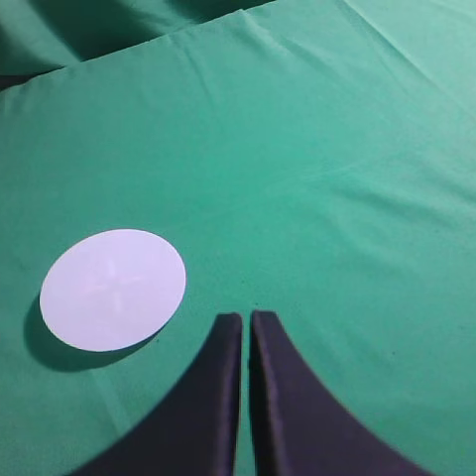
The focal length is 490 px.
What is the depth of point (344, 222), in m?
0.418
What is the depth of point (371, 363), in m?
0.335
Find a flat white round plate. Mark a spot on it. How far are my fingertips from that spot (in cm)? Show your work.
Where the fingertips would meet: pixel (248, 349), depth ≈ 12.0 cm
Flat white round plate: pixel (113, 289), depth ≈ 40.6 cm
Ahead = object depth - fingertip depth = 40.6 - 12.0 = 28.6 cm
Right of the fingertips ≈ -10.7 cm
Down from the fingertips ≈ 2.5 cm
Total distance = √(ahead² + right² + down²) = √(28.6² + (-10.7)² + 2.5²) = 30.6 cm
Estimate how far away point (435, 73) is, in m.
0.530
